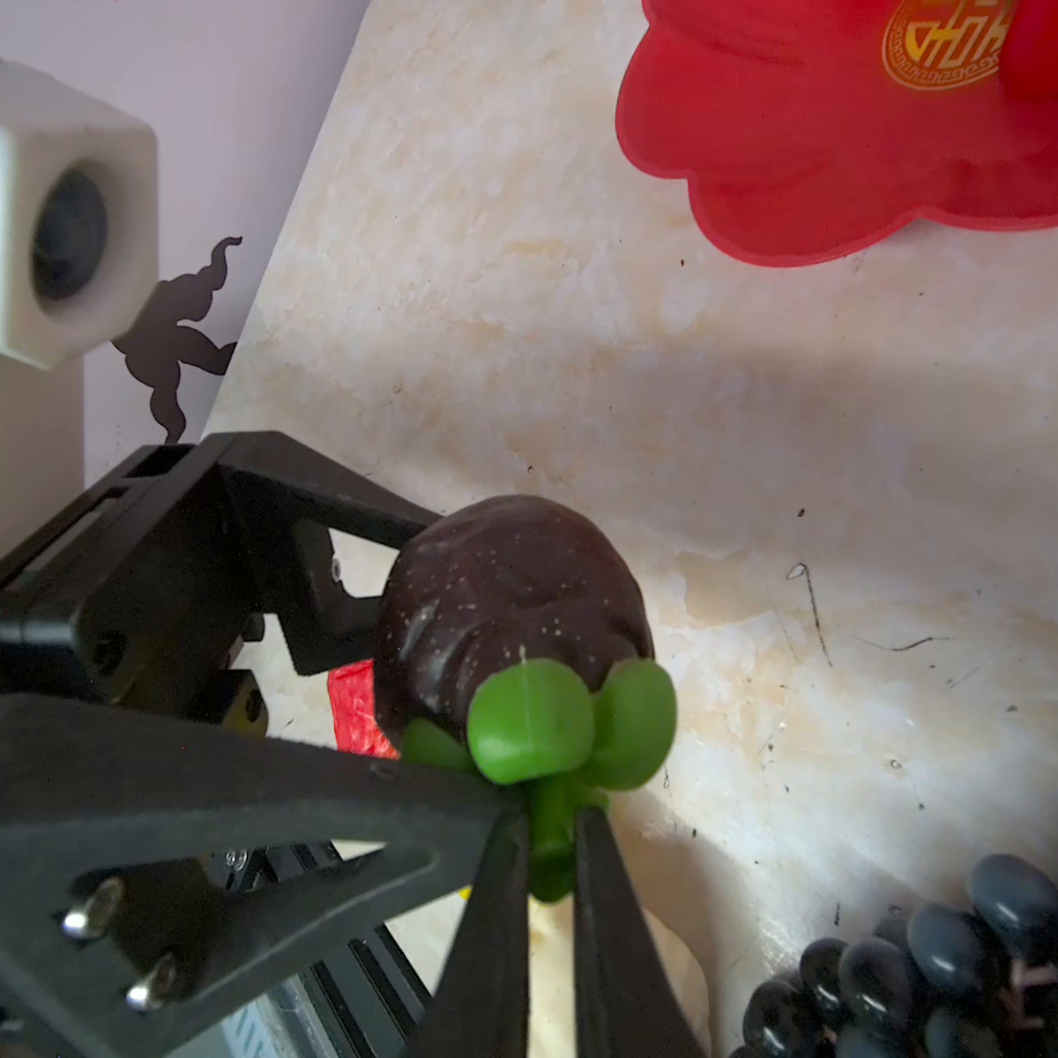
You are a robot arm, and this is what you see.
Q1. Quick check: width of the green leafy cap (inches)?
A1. 0.8 inches.

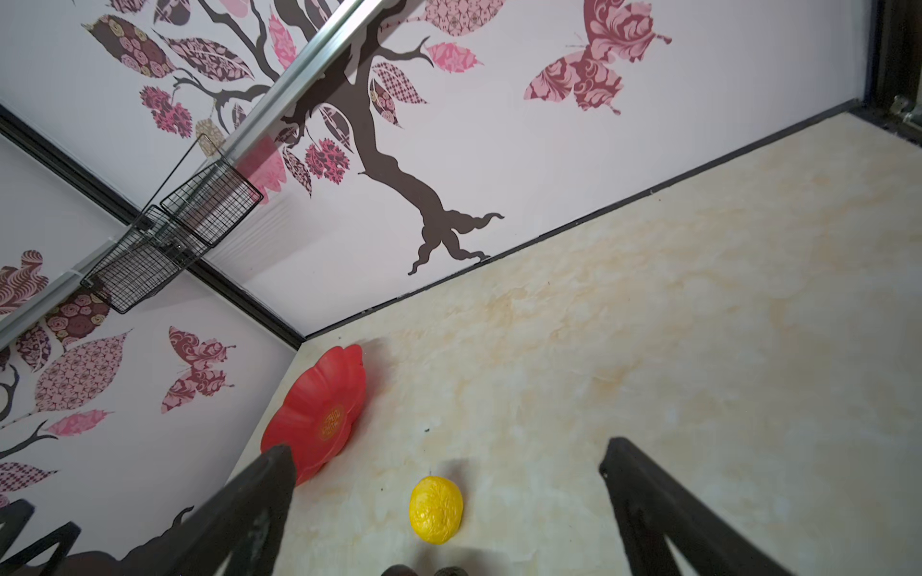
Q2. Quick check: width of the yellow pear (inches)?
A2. 2.2 inches.

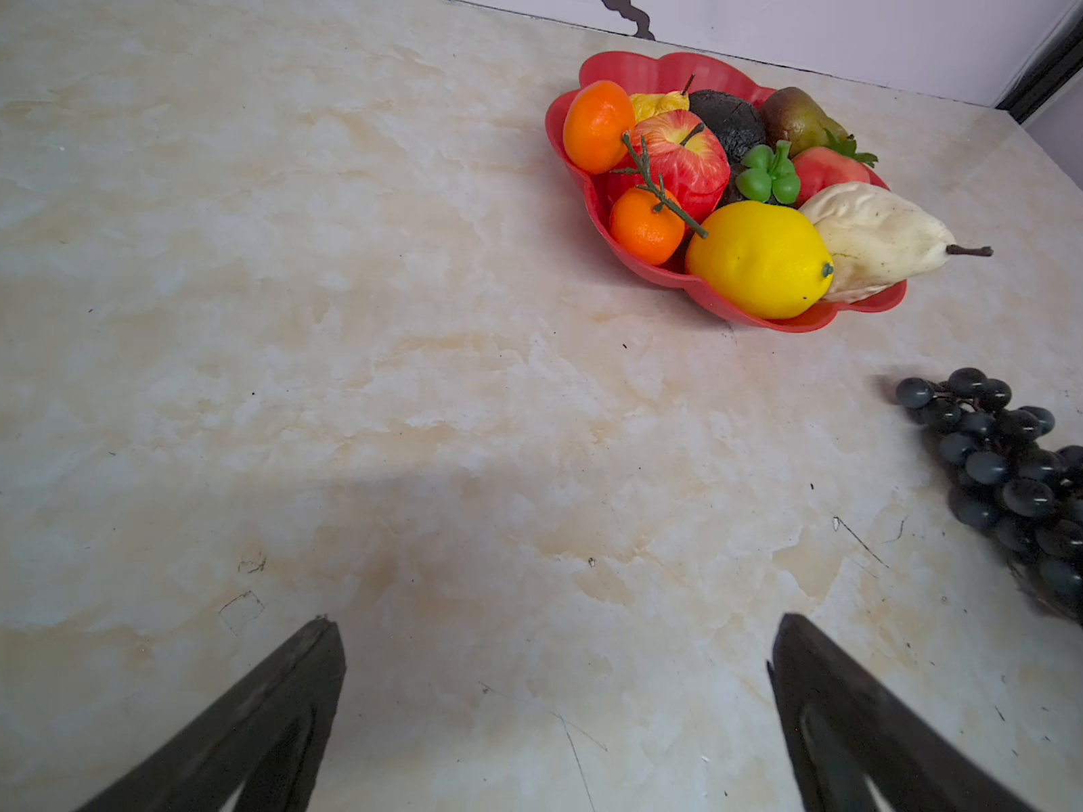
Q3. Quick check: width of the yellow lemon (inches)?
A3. 2.9 inches.

